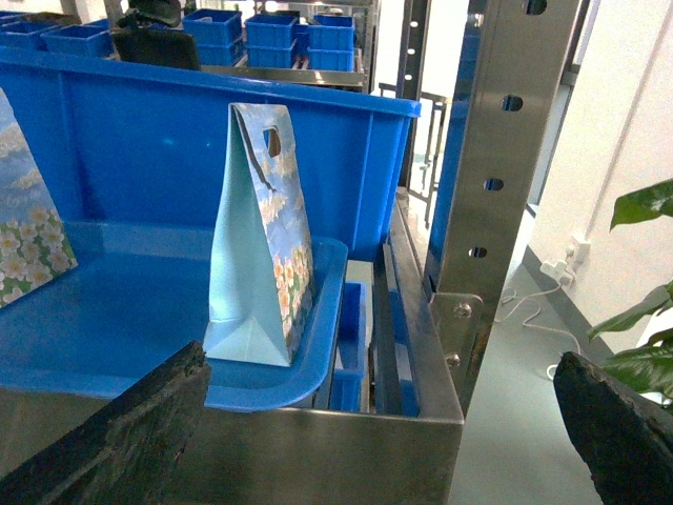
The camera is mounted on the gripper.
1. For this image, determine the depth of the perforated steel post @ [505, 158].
~25.9 cm
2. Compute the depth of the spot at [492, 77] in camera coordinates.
~23.7 cm
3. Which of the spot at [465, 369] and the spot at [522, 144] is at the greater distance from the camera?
the spot at [465, 369]
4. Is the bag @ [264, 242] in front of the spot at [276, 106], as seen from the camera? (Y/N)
Y
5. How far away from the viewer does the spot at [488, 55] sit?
~23.2 cm
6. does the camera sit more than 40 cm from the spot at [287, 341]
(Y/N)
N
